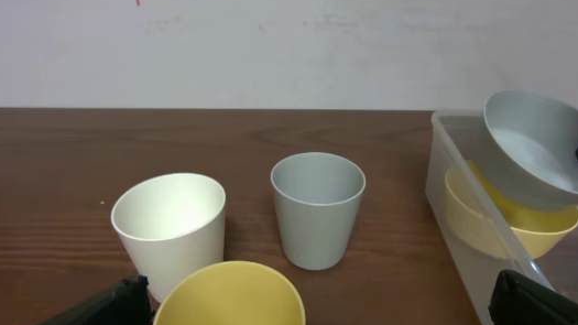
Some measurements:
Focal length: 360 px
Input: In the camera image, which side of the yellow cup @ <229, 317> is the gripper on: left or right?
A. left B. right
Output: B
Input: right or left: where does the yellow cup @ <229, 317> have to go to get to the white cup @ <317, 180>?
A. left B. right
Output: B
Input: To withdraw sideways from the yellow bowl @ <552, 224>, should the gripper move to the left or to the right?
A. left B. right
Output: A
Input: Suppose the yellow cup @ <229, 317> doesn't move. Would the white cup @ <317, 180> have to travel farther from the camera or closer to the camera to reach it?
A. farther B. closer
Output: B
